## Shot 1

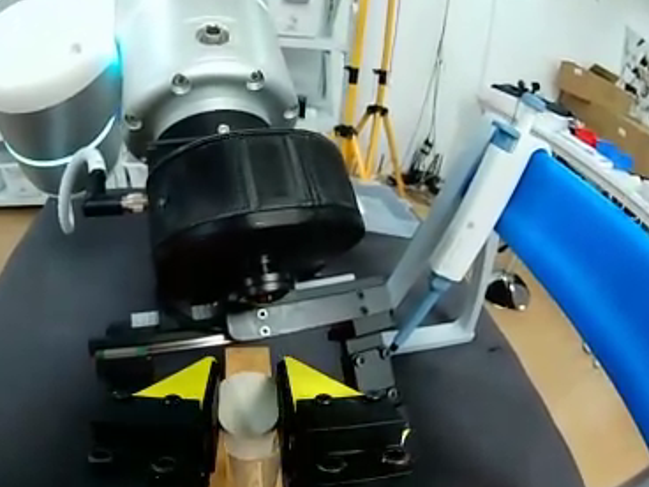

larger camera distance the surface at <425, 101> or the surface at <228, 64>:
The surface at <425, 101>.
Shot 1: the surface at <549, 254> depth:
0.7 feet.
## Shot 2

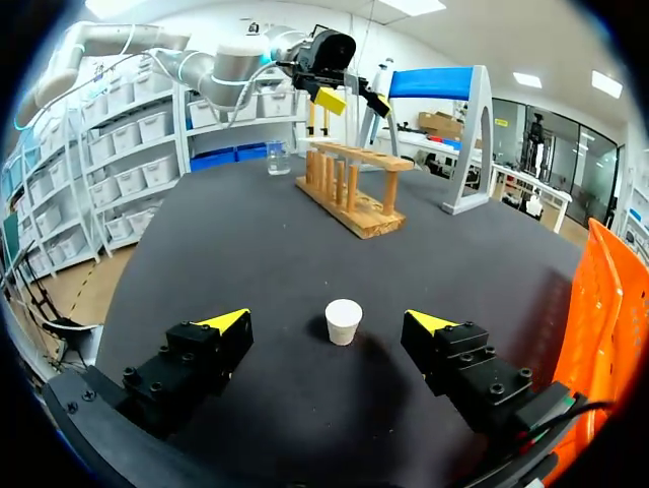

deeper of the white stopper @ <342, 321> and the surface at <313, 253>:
The surface at <313, 253>.
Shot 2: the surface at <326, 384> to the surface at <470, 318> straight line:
0.4 feet.
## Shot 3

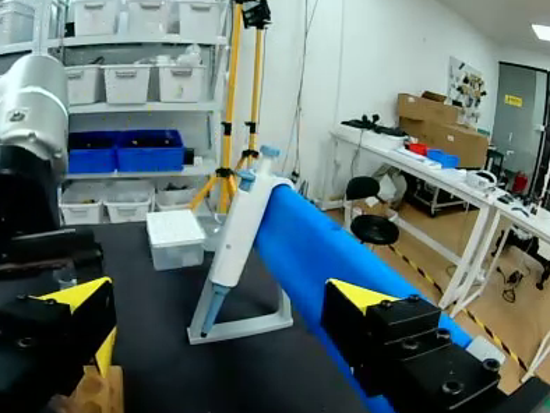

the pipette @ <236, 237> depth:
0.9 feet.
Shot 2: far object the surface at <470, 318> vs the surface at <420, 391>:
The surface at <470, 318>.
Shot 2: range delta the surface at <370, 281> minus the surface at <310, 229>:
-0.3 feet.
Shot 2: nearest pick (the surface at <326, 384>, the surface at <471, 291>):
The surface at <326, 384>.
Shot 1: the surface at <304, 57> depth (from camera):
6.7 feet.
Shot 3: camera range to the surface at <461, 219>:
9.5 feet.
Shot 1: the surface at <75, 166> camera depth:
0.7 feet.
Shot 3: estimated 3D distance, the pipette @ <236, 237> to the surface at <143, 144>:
6.1 feet.
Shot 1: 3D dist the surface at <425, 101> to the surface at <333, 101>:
2.4 feet.
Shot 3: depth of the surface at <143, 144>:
6.1 feet.
